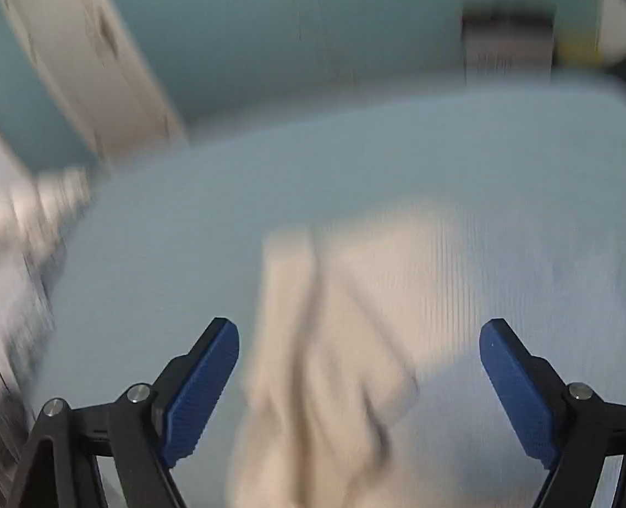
The spot at pixel (621, 237) lies at roughly 34.4 centimeters from the camera.
The spot at pixel (222, 107) appears at a camera distance of 194.7 centimeters.
Comparing the spot at pixel (448, 7) with the spot at pixel (218, 22), the nearer to the camera is the spot at pixel (448, 7).
The range from the camera to the spot at pixel (301, 220) is 58.1 centimeters.
In camera coordinates, the spot at pixel (465, 191) has a depth of 49.2 centimeters.
Measured from the camera, the spot at pixel (569, 115) is 50.2 centimeters away.
